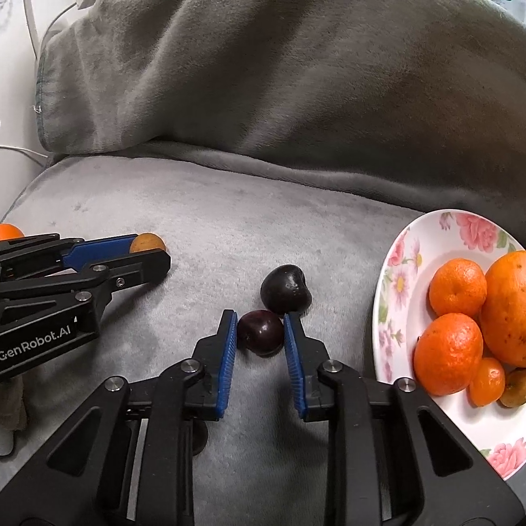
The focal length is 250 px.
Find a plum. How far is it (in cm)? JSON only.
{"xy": [260, 333], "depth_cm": 11.3}
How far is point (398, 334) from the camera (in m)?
0.100
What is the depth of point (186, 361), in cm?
8.0
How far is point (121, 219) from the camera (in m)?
0.183
